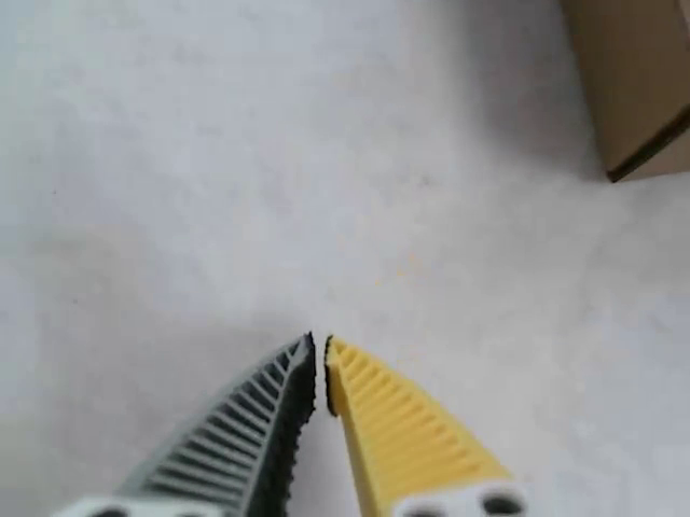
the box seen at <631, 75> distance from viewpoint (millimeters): 146
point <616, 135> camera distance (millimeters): 163
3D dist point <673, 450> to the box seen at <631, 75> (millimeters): 122
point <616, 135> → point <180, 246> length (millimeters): 160
